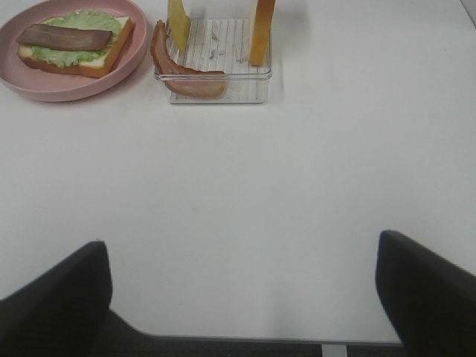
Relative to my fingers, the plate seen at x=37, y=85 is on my left.
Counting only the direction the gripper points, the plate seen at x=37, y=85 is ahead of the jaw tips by 37cm.
